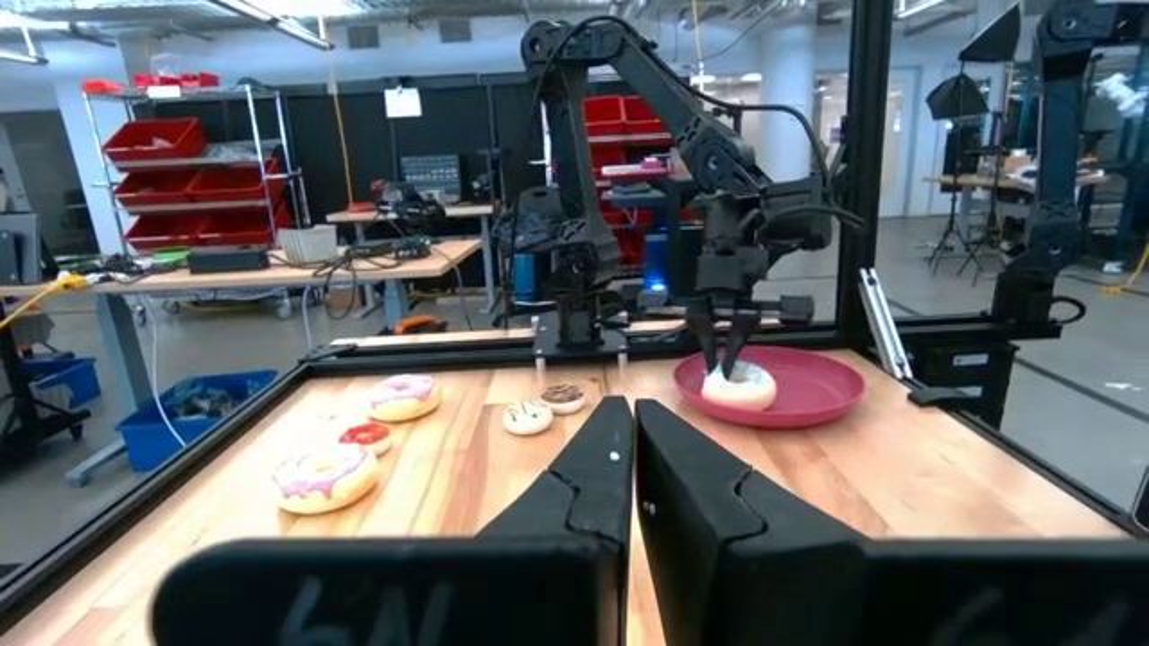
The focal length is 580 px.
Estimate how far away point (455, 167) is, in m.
3.745
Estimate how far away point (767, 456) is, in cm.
50.1
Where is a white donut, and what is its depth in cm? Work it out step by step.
Location: (747, 392)
Edges: (707, 375), (776, 395)
Size in pixels = sqrt((776 - 707)**2 + (395 - 375)**2) = 72 px
True size ~ 7.0 cm
Depth = focal length * true size / size in pixels = 580 * 7.0 / 72 = 56.4 cm
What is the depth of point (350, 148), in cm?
385.4
